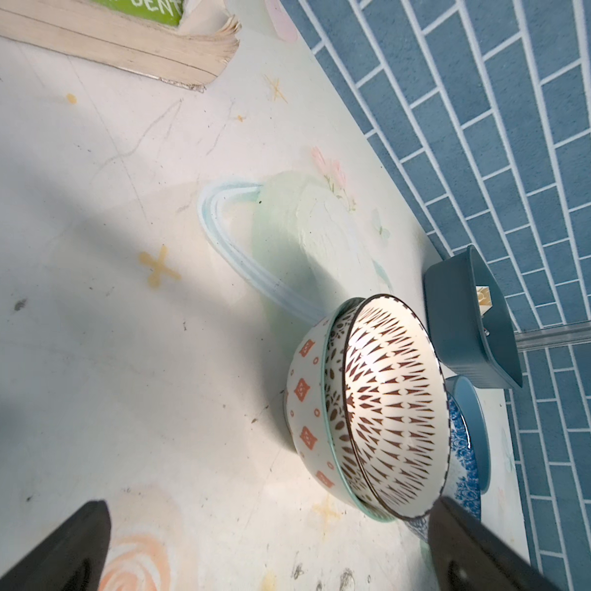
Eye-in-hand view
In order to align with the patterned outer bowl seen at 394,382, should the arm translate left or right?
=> right
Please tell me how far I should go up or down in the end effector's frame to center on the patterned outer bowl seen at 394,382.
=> Down by 0.056 m
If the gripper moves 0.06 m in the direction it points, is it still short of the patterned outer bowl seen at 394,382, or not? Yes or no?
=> Yes
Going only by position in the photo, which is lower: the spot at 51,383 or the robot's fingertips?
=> The robot's fingertips
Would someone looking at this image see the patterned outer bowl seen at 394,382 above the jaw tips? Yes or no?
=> Yes
